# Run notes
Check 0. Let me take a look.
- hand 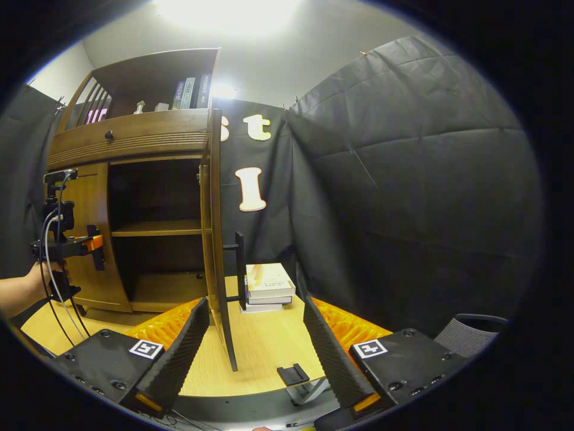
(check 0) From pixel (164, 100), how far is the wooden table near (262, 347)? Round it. approximately 49 in
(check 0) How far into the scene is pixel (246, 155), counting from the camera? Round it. approximately 49 in
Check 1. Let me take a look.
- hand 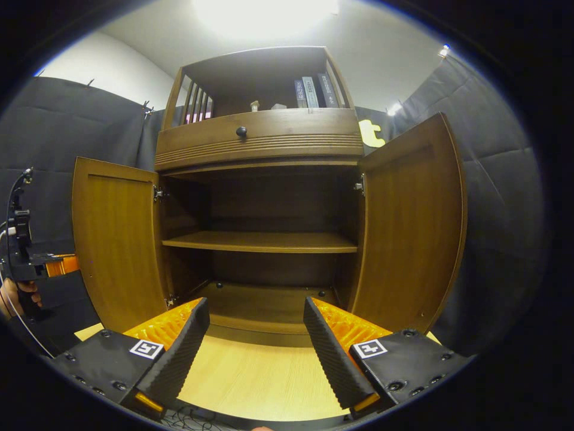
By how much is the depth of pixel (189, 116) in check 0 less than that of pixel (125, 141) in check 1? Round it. 17 in
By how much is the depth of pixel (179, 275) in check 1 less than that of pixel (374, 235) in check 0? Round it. 7 in
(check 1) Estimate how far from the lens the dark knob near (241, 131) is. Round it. approximately 16 in
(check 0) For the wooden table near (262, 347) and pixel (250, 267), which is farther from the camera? pixel (250, 267)
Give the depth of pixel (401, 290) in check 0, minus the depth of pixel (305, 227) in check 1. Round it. -9 in
